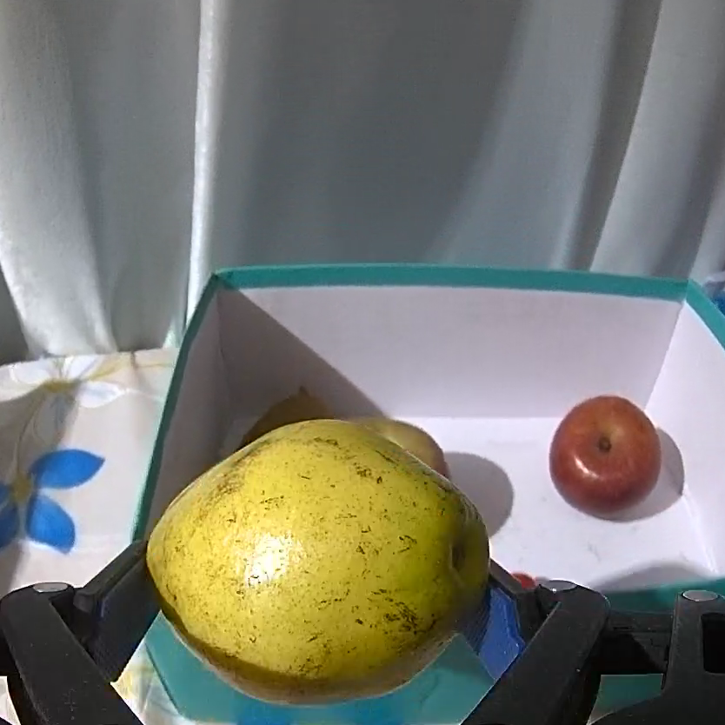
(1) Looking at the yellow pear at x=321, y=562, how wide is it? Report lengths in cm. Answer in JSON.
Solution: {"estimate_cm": 5.2}
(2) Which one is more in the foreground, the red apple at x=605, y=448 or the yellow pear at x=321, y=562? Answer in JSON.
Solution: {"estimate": "yellow pear"}
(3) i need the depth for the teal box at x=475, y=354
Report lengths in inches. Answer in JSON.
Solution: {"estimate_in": 14.8}
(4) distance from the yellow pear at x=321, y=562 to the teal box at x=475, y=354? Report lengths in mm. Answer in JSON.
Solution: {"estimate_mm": 296}
